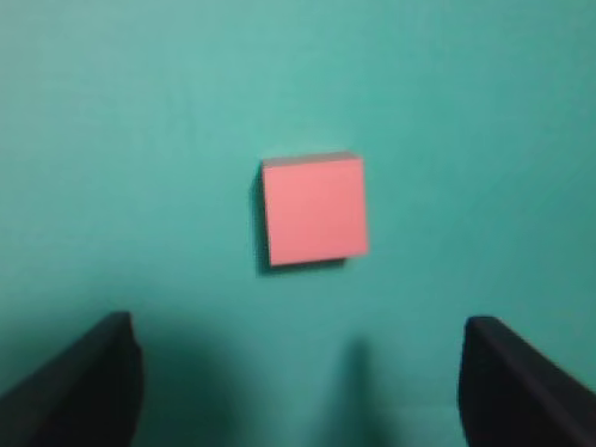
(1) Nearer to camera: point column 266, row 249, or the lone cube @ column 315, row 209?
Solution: the lone cube @ column 315, row 209
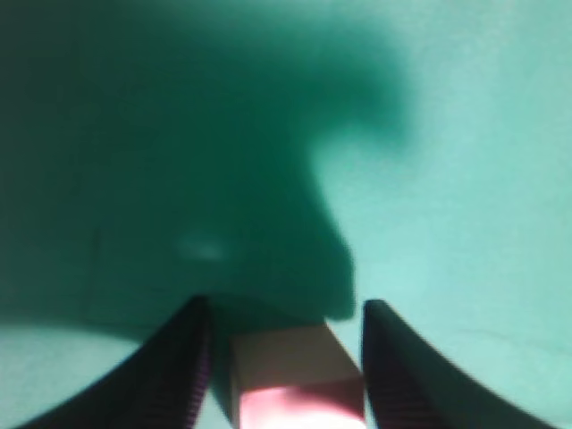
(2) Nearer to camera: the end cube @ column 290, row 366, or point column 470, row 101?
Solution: the end cube @ column 290, row 366
